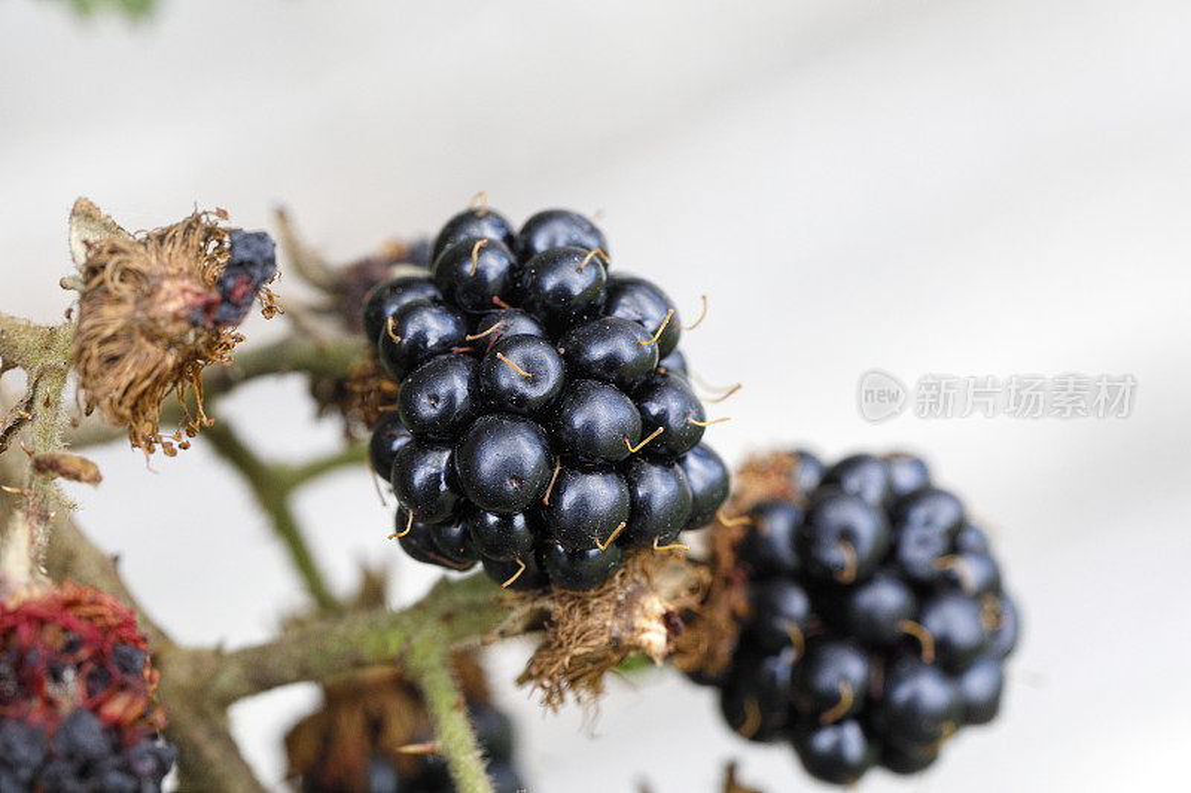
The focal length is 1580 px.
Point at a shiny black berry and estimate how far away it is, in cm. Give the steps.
Position in the image: (861, 615)
Endpoints: (810, 454), (896, 772)
Size in the image = sqrt((896 - 810)**2 + (772 - 454)**2) = 329 px
Actual size ~ 2.0 cm
Depth = focal length * actual size / size in the image = 1580 * 2.0 / 329 = 9.6 cm
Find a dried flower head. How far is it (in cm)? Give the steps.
Position in the image: (161, 316)
Endpoints: (113, 423), (209, 214)
Size in the image = sqrt((209 - 113)**2 + (423 - 214)**2) = 230 px
Actual size ~ 1.0 cm
Depth = focal length * actual size / size in the image = 1580 * 1.0 / 230 = 6.9 cm
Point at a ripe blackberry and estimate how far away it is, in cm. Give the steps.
Position in the image: (536, 405)
Endpoints: (453, 217), (611, 572)
Size in the image = sqrt((611 - 453)**2 + (572 - 217)**2) = 389 px
Actual size ~ 1.9 cm
Depth = focal length * actual size / size in the image = 1580 * 1.9 / 389 = 7.7 cm
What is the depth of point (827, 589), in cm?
9.7
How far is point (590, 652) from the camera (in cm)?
8.4
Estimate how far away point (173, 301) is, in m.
0.071
